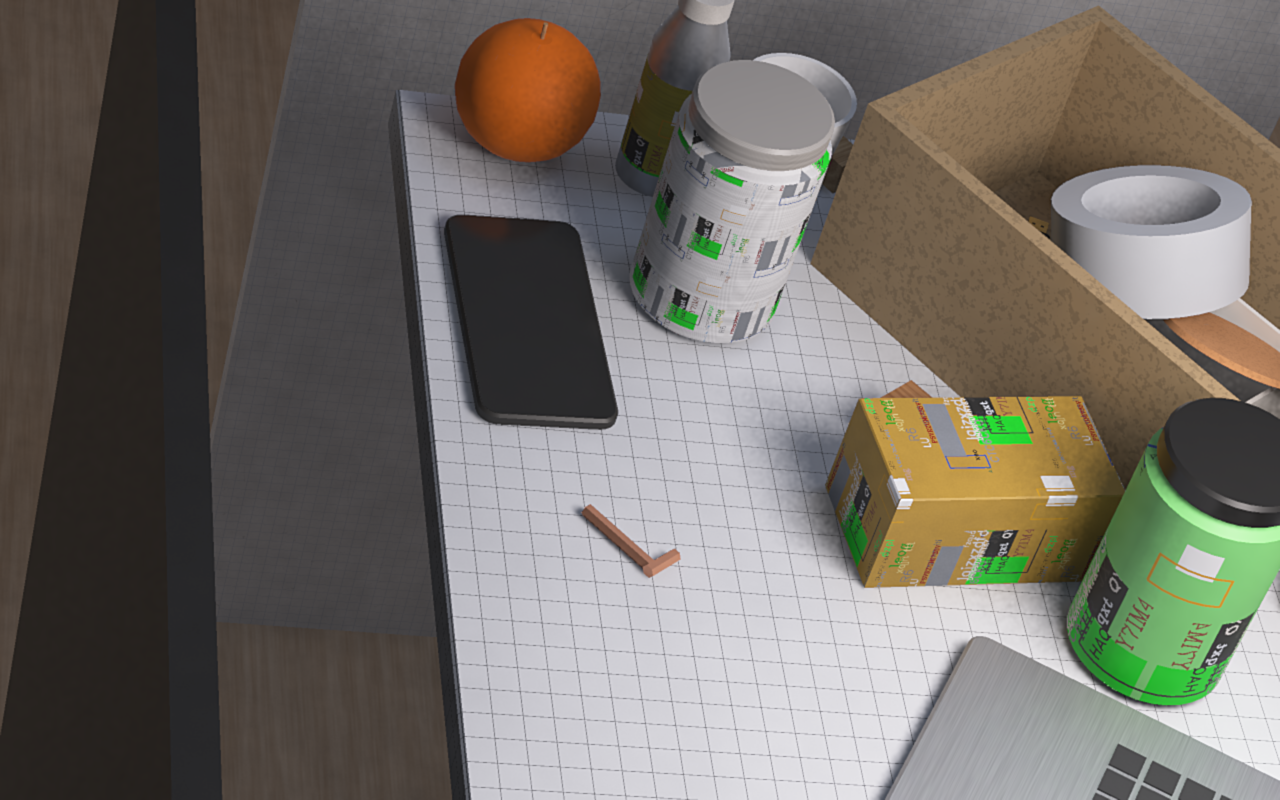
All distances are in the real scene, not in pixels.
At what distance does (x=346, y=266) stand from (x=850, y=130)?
1.254 feet

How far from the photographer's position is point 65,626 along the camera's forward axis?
6.105 ft

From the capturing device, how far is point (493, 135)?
1.873 metres

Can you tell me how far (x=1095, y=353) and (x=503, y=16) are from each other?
67.4 cm

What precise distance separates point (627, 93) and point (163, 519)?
0.997m

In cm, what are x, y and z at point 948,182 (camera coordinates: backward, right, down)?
(-180.2, 16.7, -11.8)

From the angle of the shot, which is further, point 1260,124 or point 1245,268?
point 1260,124

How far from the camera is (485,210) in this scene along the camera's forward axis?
1.873m

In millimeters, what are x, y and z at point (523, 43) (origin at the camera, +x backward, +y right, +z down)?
(-1866, -65, -200)

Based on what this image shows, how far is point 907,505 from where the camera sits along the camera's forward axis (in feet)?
5.533

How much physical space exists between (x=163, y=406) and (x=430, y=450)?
0.291 metres

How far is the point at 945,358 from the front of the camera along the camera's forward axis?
6.075 ft

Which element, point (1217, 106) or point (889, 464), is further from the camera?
point (1217, 106)

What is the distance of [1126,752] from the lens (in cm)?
166.9

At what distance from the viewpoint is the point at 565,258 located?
184.7cm

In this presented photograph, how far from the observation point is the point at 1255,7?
237.1 cm

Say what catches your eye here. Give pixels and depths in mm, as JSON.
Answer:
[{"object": "jar", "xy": [1184, 555], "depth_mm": 1640}, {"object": "box", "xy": [972, 490], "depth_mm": 1700}]

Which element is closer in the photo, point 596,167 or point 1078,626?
point 1078,626
